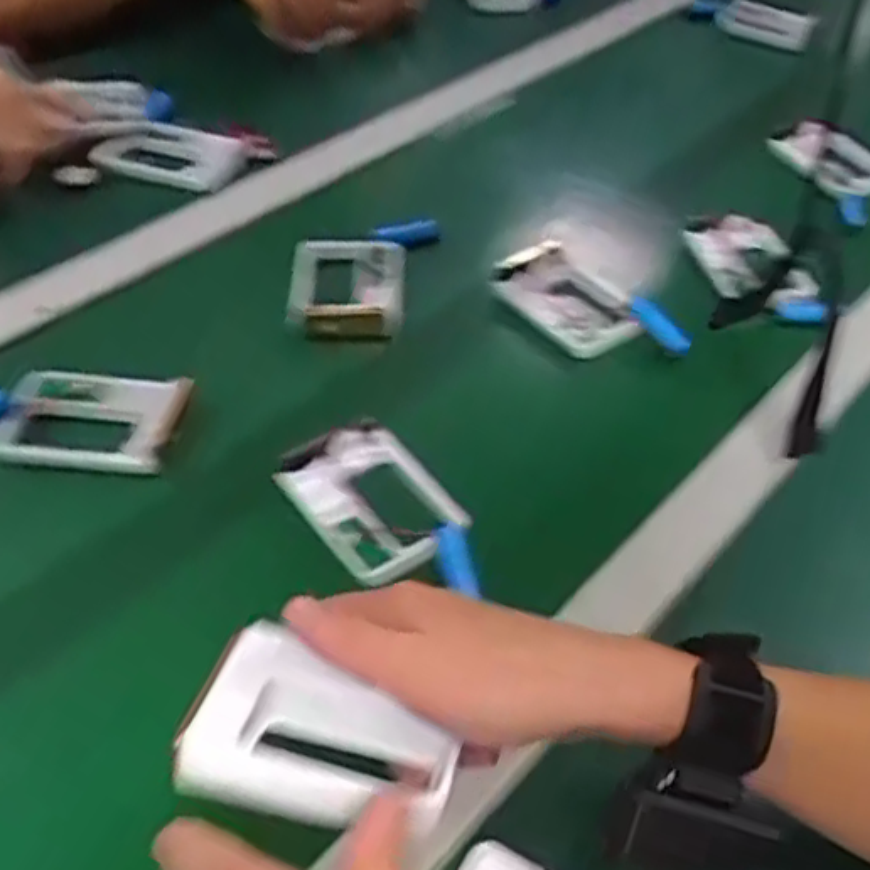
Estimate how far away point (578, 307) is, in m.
0.681
